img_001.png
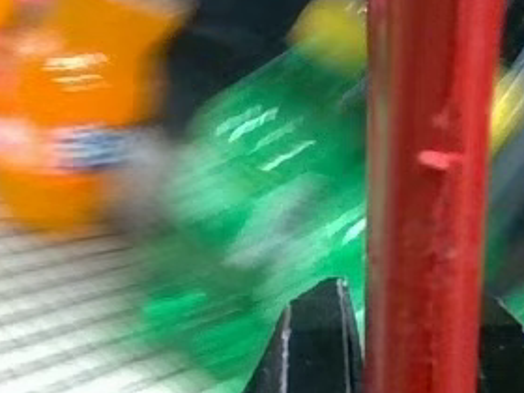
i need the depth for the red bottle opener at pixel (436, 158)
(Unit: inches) roughly 2.1 in
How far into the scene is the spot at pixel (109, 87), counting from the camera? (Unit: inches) roughly 12.3 in
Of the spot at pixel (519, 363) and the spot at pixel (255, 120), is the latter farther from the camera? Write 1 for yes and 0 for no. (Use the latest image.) 1
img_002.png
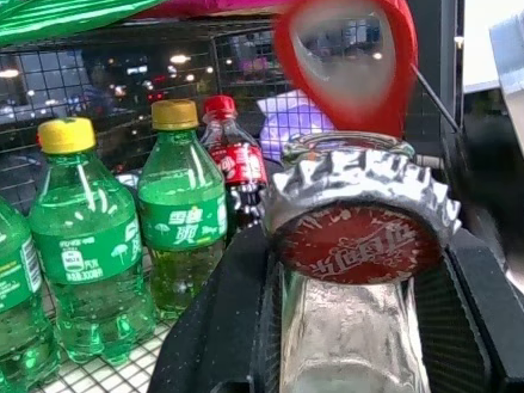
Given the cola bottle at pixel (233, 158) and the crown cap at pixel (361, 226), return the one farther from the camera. the cola bottle
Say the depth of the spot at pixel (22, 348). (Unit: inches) roughly 11.5 in
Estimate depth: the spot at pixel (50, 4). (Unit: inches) roughly 6.4 in
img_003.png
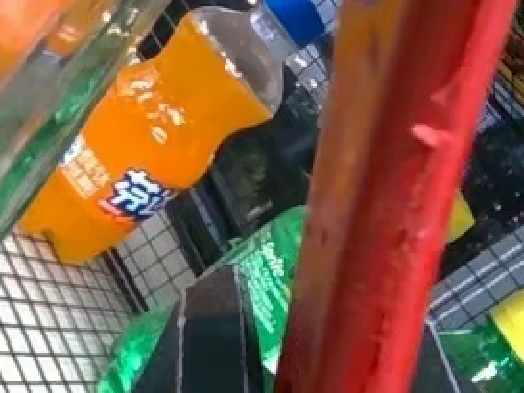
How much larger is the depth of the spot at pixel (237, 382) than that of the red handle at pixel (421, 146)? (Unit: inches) roughly 0.9 in
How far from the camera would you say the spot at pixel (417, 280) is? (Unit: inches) roughly 2.1 in
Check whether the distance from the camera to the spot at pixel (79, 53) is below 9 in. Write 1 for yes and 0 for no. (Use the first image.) 0
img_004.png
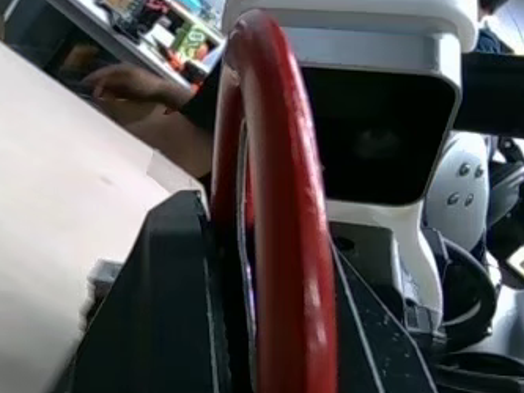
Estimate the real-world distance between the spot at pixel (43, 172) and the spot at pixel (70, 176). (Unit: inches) roughly 1.0 in
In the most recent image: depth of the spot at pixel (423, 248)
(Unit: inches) roughly 5.9 in
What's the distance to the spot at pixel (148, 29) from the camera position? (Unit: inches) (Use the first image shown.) roughly 12.3 in
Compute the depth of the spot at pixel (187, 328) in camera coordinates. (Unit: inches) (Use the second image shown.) roughly 2.8 in
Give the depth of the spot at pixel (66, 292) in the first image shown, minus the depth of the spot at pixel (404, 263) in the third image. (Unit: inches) 10.3 in
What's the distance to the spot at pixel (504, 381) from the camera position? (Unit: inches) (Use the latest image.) roughly 5.1 in
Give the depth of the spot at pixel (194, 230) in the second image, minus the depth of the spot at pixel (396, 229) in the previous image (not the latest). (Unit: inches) 11.3 in
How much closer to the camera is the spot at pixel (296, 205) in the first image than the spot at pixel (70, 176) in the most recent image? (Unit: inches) 5.8 in
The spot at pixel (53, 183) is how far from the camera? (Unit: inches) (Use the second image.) roughly 11.6 in
